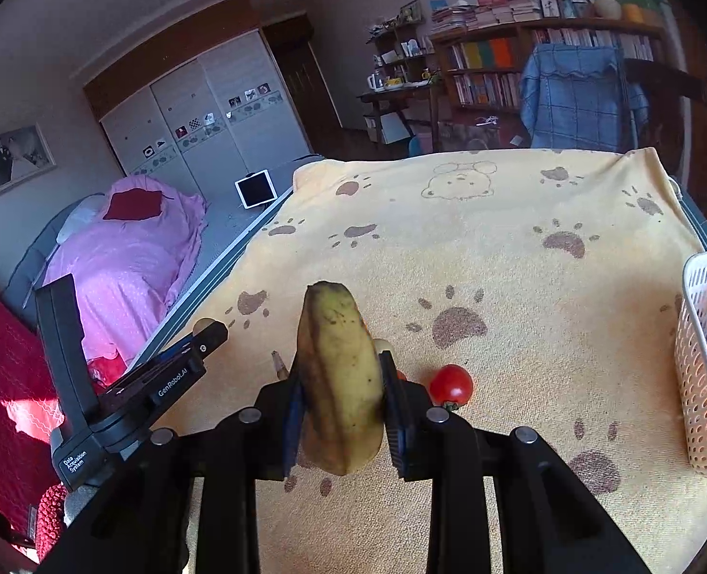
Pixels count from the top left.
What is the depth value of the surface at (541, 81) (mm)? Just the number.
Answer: 846
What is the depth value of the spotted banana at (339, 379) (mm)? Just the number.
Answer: 93
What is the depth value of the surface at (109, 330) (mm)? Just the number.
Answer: 915
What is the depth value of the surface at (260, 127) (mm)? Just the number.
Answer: 3119
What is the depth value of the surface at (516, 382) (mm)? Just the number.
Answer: 173
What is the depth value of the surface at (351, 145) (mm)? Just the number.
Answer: 3711
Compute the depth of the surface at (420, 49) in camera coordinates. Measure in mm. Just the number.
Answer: 1786
